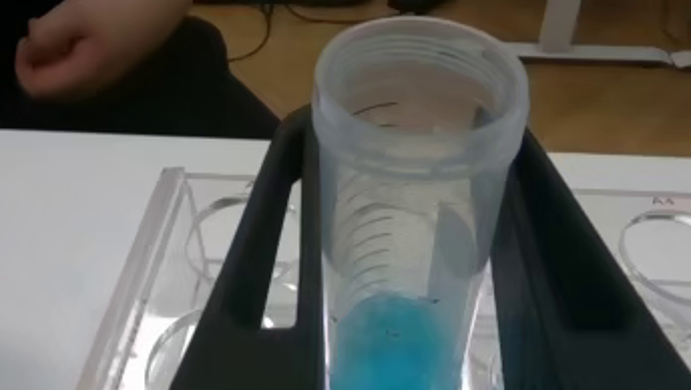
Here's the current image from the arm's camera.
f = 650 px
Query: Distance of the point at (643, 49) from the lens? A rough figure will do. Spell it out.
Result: One hundred sixty-one centimetres.
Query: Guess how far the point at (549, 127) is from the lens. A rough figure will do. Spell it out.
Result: One hundred forty-three centimetres.
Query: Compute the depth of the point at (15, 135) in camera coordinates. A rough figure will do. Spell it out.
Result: Thirty centimetres.
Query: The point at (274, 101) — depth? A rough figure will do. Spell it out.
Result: One hundred forty-nine centimetres.
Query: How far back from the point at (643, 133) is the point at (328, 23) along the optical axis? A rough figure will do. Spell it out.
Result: Thirty-four centimetres.
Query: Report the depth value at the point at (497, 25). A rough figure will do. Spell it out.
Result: One hundred seventy-four centimetres.
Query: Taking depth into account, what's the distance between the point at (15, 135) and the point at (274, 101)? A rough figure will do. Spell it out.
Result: One hundred twenty centimetres.
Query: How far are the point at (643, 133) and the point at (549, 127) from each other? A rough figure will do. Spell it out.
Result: Twenty centimetres.
